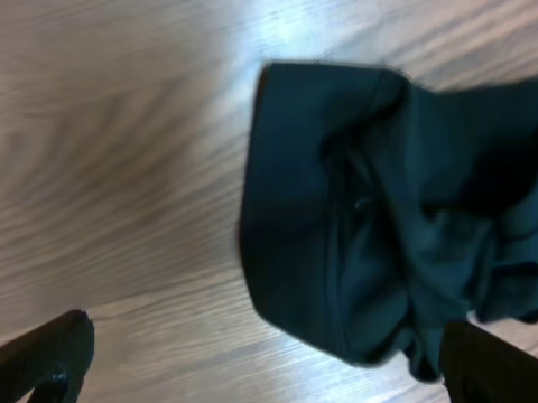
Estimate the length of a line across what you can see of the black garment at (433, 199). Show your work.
Actual span: about 17.6 cm
Edges: (430, 380), (436, 93)
Apparent span = sqrt((436 - 430)^2 + (380 - 93)^2) = 287 px
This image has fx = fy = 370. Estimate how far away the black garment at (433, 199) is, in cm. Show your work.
Depth = focal length * actual span / apparent span = 370 * 17.6 / 287 = 22.7 cm
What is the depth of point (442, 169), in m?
0.218
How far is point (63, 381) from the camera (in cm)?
8.3
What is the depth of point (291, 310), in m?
0.231
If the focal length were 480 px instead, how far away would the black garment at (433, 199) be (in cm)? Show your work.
Depth = focal length * actual span / apparent span = 480 * 17.6 / 287 = 29.4 cm
